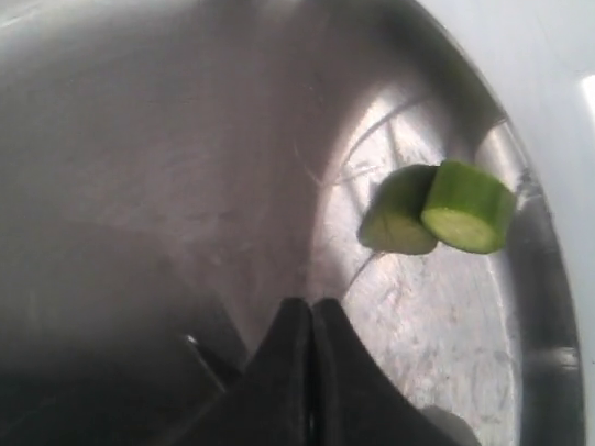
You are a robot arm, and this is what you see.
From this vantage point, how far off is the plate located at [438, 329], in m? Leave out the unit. 0.192
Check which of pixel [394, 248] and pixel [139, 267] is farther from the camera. pixel [394, 248]
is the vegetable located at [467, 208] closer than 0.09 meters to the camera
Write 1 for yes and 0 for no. 0
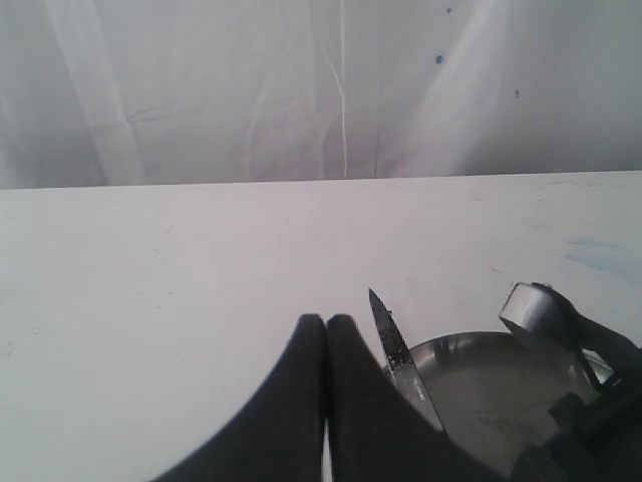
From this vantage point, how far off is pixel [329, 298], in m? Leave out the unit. 0.513
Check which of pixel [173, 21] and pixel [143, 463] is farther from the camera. pixel [173, 21]
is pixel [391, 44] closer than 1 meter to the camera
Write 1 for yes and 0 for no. 1
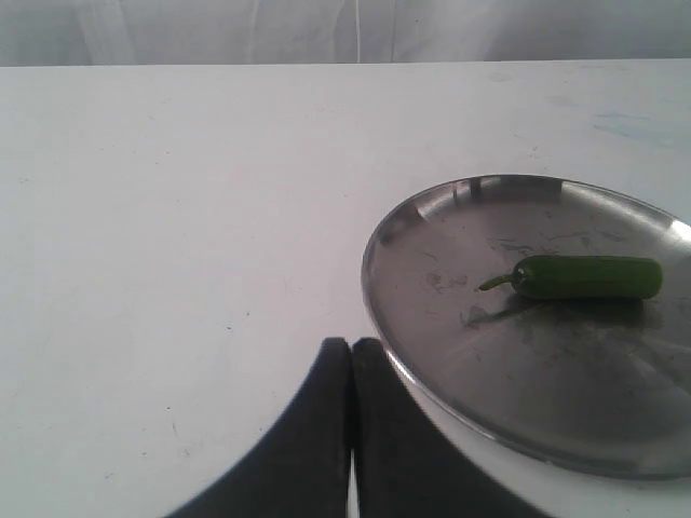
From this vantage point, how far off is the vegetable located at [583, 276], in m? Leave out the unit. 0.332
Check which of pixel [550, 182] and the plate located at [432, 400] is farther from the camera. pixel [550, 182]
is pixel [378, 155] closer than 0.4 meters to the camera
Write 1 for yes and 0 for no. 0
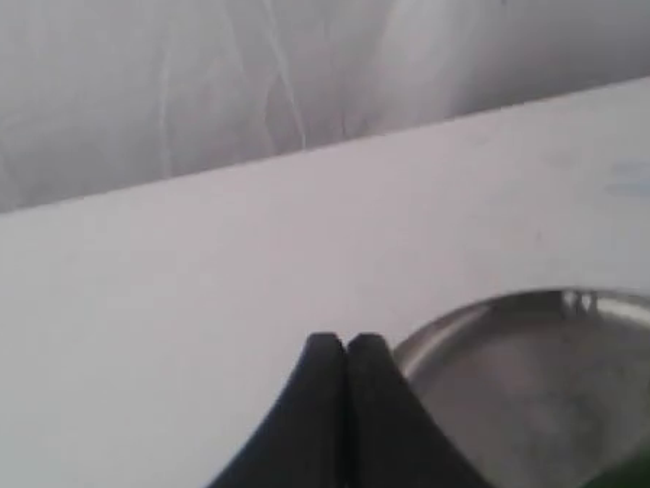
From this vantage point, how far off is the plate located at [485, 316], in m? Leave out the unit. 0.467
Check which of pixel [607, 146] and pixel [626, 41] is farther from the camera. pixel [626, 41]
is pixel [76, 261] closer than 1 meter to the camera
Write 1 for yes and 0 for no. 1
